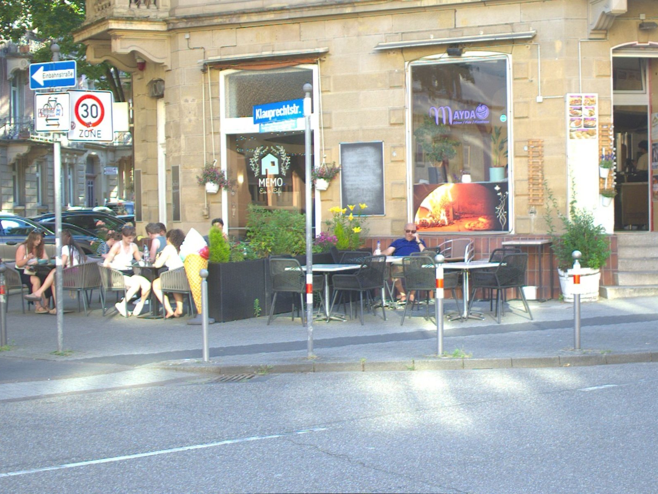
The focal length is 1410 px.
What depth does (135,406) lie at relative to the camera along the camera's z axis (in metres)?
12.2

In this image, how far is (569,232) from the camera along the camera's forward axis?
21.3 metres

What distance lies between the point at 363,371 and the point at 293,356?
1268 mm

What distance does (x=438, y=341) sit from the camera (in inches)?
644

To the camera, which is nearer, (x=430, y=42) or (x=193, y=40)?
(x=430, y=42)

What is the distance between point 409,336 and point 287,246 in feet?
13.0

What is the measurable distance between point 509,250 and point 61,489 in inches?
562

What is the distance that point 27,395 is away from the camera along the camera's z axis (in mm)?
13231

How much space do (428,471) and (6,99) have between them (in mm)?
52134

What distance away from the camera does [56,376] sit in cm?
1451

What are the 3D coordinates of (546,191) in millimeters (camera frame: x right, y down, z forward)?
(3323, -847, 21512)

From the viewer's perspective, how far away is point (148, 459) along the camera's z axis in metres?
9.17

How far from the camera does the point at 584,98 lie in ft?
69.5

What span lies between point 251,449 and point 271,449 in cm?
13

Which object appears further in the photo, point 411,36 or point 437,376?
point 411,36

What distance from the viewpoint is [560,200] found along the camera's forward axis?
21.4m

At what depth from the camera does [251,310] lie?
19.4m

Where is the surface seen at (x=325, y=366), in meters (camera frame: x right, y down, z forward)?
(-0.03, 1.22, 14.51)

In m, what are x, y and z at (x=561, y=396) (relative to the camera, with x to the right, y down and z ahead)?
(2.00, 1.27, 12.11)

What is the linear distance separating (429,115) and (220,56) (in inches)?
147

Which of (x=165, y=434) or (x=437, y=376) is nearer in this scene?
(x=165, y=434)

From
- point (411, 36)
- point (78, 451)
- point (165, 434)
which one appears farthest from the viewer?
point (411, 36)

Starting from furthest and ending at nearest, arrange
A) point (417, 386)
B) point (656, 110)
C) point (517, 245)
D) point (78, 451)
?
point (656, 110) → point (517, 245) → point (417, 386) → point (78, 451)
